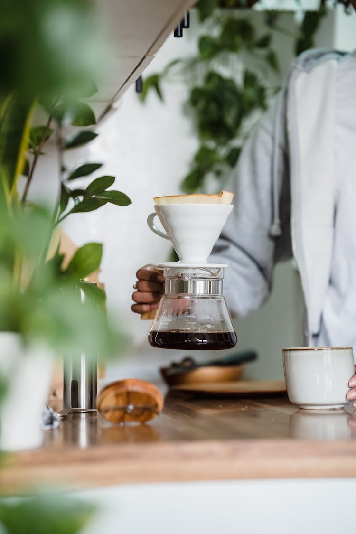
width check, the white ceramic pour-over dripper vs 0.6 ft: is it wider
No

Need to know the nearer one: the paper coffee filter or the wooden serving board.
The paper coffee filter

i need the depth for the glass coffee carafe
Approximately 4.9 ft

